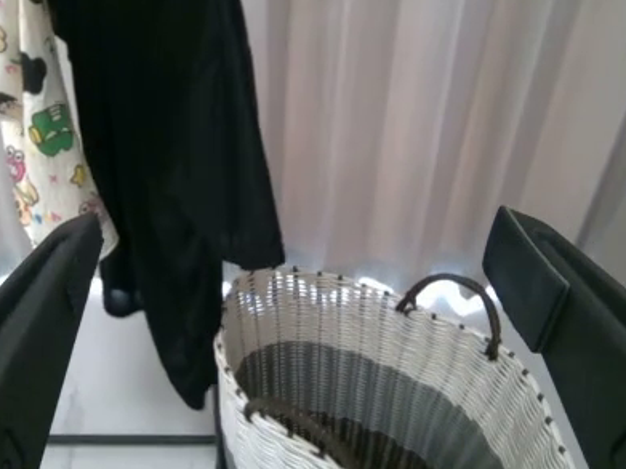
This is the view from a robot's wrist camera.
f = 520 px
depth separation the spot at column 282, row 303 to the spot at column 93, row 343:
0.4 m
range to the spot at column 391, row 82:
1.3 m
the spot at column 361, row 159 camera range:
1.4 m
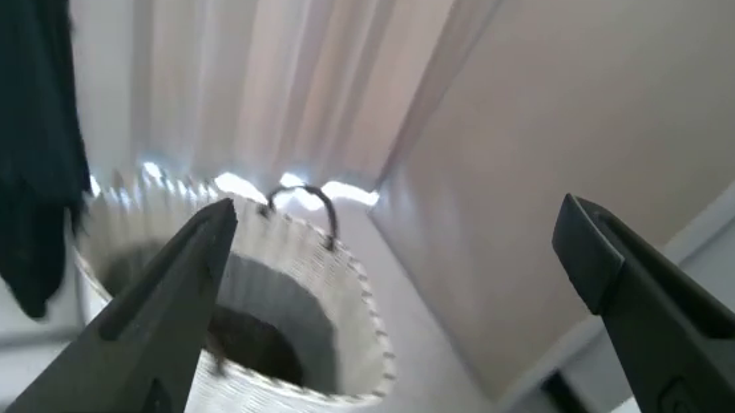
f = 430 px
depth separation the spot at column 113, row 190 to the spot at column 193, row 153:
0.7 m
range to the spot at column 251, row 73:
1.3 m
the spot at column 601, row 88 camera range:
1.0 m
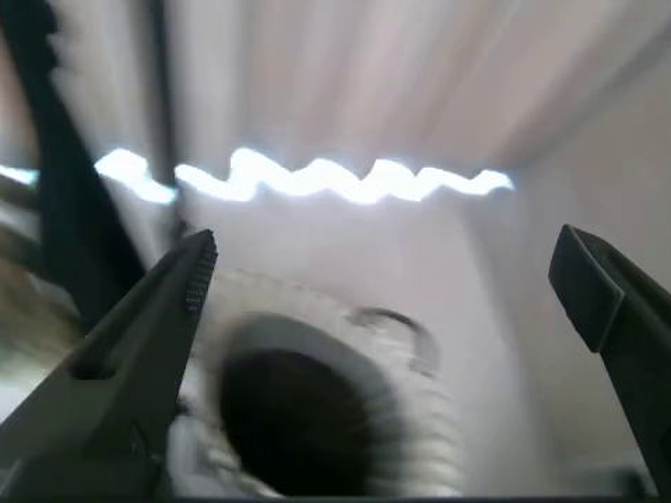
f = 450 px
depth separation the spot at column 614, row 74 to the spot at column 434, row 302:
0.3 m
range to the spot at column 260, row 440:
1.1 m
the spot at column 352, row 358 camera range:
0.9 m
